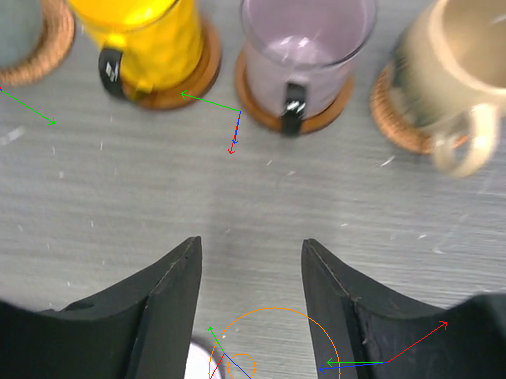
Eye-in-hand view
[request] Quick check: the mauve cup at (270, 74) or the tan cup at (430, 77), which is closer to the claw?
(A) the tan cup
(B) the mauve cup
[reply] B
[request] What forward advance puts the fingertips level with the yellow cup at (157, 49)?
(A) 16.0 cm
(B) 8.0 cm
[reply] A
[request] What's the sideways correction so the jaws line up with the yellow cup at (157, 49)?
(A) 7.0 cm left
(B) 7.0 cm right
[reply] A
